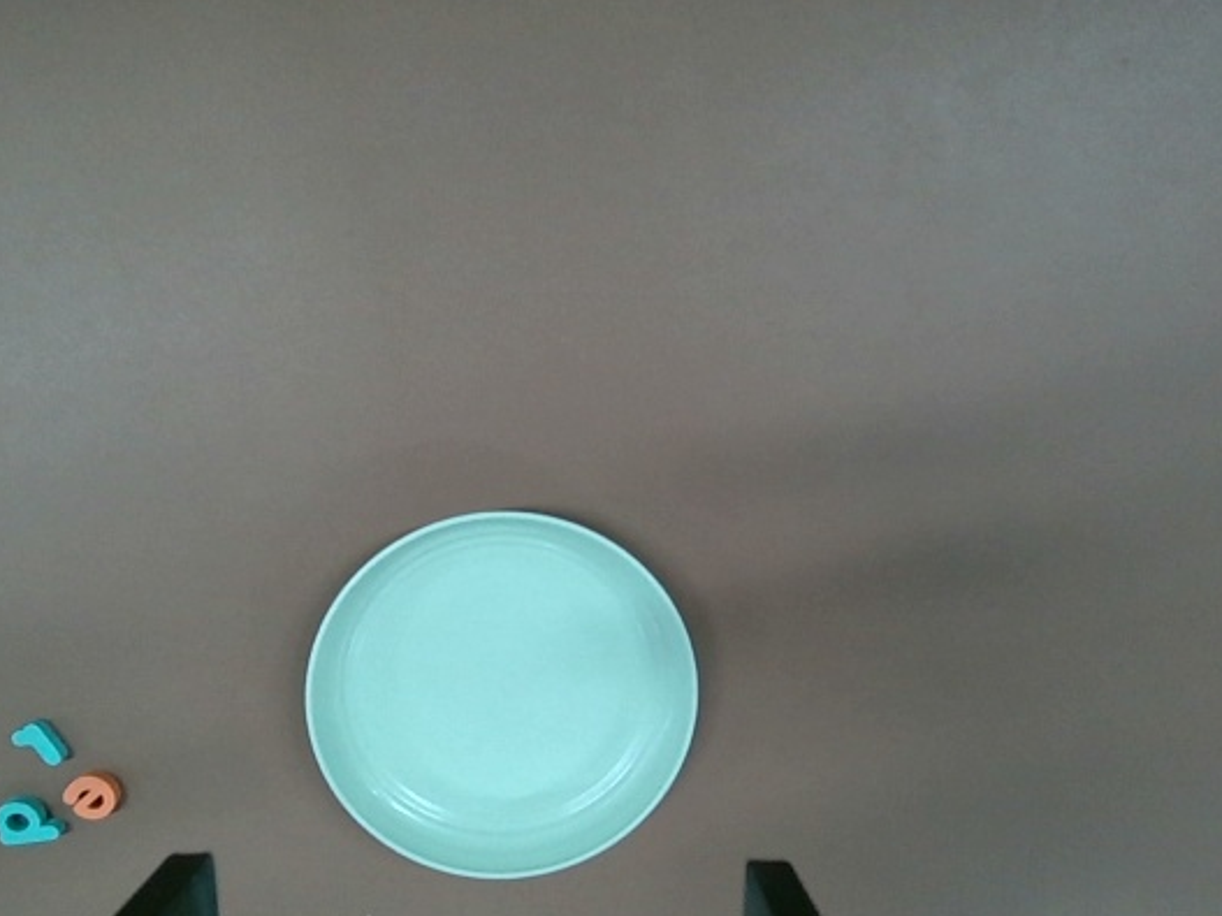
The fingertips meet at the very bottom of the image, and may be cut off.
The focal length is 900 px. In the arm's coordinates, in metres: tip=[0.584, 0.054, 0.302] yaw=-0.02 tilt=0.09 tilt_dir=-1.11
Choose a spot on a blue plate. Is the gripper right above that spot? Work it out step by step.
Blue plate: pixel (504, 671)
Where the gripper would land: (497, 556)
Error right in the picture: about 0.002 m
Error up in the picture: about -0.063 m
Picture right, in the arm's axes = (cos(yaw), sin(yaw)) = (cos(-0.02), sin(-0.02)) = (1.000, -0.020)
Picture up, in the arm's axes = (-sin(yaw), cos(yaw)) = (0.020, 1.000)
Move = error right * picture right + error up * picture up = 0.002 * (1.000, -0.020) + (-0.063) * (0.020, 1.000) = (0.001, -0.063) m
Target = tip + move = (0.584, 0.054) + (0.001, -0.063) = (0.585, -0.009) m
Distance to move = sqrt(0.001^2 + (-0.063)^2) = 0.063 m
Lined up (within 0.02 m)? 0.063 >= 0.02, so no
